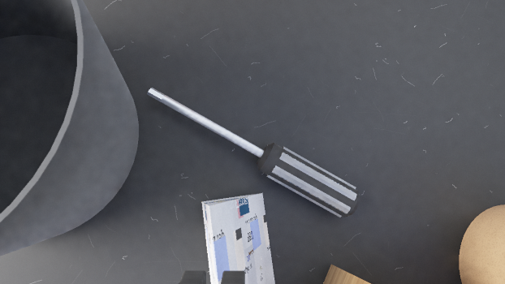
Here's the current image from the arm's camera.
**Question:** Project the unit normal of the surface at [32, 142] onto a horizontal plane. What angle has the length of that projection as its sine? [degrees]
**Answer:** about 0 degrees

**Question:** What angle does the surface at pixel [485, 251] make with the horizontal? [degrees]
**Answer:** about 87 degrees

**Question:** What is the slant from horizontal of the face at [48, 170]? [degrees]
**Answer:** about 89 degrees

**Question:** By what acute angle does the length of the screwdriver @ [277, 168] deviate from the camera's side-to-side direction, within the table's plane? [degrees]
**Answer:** about 28 degrees

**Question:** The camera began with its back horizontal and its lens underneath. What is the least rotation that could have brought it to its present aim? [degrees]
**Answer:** about 12 degrees

